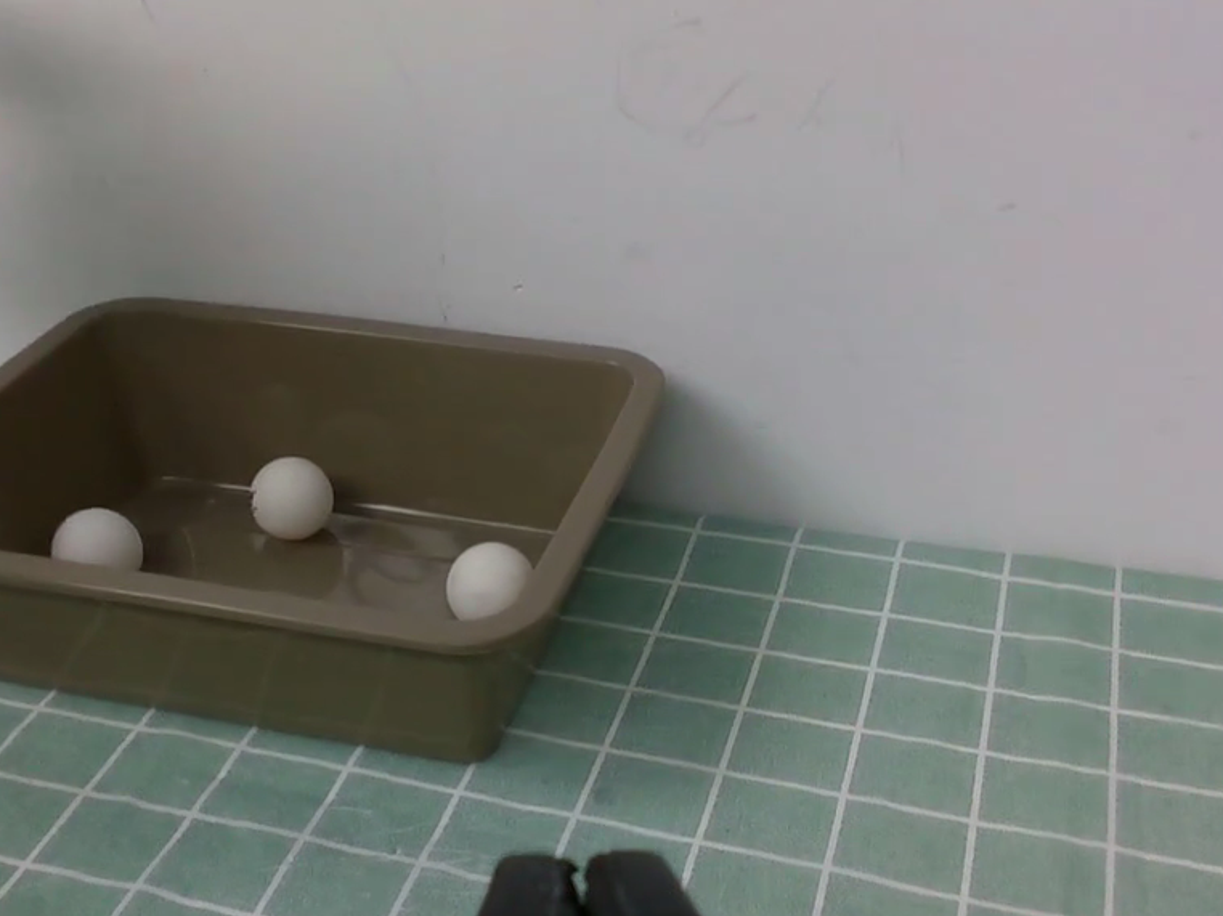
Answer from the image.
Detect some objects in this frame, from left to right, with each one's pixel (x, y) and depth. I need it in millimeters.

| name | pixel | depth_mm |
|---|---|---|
| white ball | [100, 536] | 680 |
| white ball | [292, 498] | 705 |
| white ball | [487, 578] | 642 |

